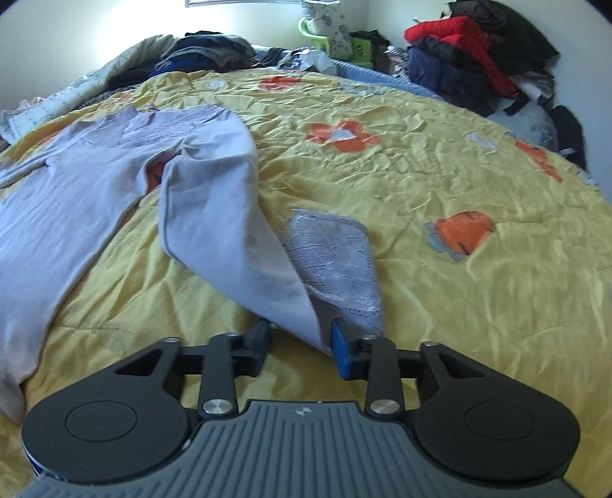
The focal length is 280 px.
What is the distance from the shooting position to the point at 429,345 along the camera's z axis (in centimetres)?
8.4

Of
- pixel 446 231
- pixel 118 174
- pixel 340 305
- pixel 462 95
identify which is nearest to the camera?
pixel 340 305

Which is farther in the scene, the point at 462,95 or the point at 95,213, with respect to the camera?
the point at 462,95

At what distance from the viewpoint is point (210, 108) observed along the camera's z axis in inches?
16.10

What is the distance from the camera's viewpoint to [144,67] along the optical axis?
2.575 feet

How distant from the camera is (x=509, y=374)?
0.451ft

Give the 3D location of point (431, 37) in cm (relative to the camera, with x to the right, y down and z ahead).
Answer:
(67.4, -114.9, 104.3)

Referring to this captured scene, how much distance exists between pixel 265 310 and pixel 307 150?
0.22m

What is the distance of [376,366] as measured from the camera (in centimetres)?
7.6

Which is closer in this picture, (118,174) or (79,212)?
(79,212)

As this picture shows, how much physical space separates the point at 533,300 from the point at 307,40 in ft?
8.14

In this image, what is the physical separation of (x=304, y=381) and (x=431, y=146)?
1.164ft

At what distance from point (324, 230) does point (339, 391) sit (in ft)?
0.34

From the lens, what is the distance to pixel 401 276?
0.19 m

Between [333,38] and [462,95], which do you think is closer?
[462,95]

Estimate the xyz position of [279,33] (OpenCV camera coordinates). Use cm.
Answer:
(-17.8, -179.3, 176.2)

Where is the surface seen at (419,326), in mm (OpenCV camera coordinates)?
(73, 43, 164)

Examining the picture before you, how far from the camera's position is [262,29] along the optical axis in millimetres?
1689

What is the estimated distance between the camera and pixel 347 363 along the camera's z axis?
3.47 inches

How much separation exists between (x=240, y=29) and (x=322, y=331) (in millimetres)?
2352

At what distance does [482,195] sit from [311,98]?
346 millimetres

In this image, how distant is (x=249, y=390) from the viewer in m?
0.14

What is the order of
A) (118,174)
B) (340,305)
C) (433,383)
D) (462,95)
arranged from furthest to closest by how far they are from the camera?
(462,95) > (118,174) > (340,305) > (433,383)
